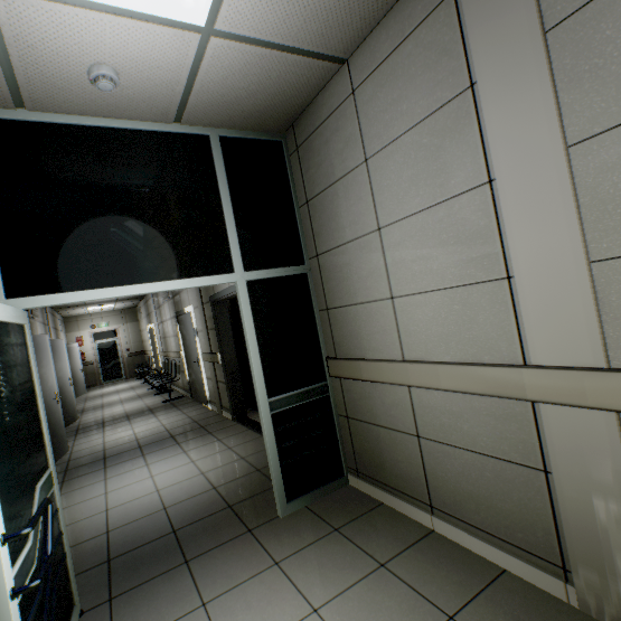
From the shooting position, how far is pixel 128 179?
2.61 m

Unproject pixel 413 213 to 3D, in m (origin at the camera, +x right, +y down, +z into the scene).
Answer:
(0.63, -0.60, 2.24)

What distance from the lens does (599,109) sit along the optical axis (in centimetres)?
143

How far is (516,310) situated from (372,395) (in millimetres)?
1361

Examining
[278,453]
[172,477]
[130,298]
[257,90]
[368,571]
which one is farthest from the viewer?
[130,298]

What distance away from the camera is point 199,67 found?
2256 mm

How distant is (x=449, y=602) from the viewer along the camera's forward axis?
192 cm

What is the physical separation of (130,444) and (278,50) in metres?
5.92

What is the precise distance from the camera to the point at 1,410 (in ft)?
5.40

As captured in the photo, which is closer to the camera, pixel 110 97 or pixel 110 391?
pixel 110 97

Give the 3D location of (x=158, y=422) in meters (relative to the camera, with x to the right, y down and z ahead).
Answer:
(-3.03, 2.22, 6.98)

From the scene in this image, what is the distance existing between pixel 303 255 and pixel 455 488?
2.16 m

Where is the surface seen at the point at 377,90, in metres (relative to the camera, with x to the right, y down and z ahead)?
(0.43, -1.42, 2.32)

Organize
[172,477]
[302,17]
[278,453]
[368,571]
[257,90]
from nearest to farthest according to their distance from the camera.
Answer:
[302,17]
[368,571]
[257,90]
[278,453]
[172,477]

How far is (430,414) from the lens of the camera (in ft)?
7.85

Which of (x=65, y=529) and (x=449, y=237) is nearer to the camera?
(x=449, y=237)

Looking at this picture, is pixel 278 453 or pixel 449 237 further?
pixel 278 453

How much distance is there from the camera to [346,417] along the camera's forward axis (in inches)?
127

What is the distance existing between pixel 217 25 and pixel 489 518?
10.5 ft

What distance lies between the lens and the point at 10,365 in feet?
6.10

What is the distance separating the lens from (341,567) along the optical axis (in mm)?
2289

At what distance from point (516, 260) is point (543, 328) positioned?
1.11 feet

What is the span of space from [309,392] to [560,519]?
6.21 ft
